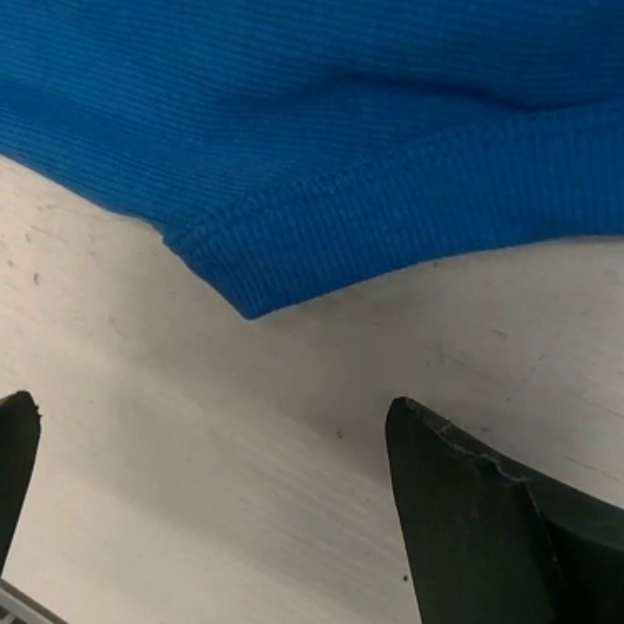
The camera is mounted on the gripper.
The axial distance from the jaws to the blue cloth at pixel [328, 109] is 0.034 meters.
With the gripper as reference, the blue cloth sits to the right.
